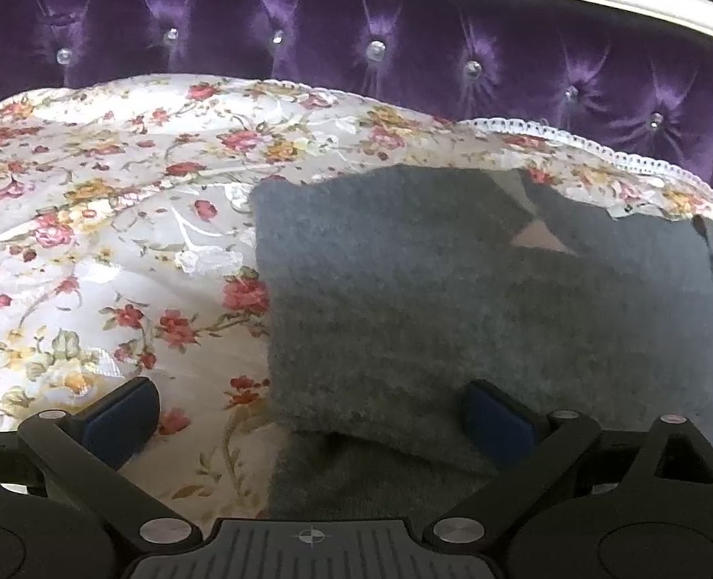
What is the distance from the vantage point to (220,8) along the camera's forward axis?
1.254 ft

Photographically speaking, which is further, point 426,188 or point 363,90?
point 363,90

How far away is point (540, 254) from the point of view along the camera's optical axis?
0.675ft

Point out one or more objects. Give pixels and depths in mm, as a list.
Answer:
- grey knitted garment (449, 306): 167 mm
- floral cover (16, 260): 179 mm

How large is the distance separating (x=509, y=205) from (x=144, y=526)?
25.8cm

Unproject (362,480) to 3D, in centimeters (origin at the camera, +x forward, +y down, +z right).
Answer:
(12.9, 5.2, 0.2)

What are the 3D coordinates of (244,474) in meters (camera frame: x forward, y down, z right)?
(0.131, 0.052, -0.031)

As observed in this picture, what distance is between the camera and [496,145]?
0.349m

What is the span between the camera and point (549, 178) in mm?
324

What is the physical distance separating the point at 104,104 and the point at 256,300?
0.821 ft

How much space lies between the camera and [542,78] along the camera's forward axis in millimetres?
404

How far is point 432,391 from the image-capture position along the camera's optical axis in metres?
0.138

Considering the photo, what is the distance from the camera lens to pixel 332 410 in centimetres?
13.2

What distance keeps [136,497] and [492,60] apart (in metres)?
0.445

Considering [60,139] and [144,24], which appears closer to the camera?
[60,139]

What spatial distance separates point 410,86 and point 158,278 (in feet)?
1.071

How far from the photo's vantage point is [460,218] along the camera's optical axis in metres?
0.252

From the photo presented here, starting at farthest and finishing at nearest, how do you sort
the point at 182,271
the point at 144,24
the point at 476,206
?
the point at 144,24, the point at 476,206, the point at 182,271
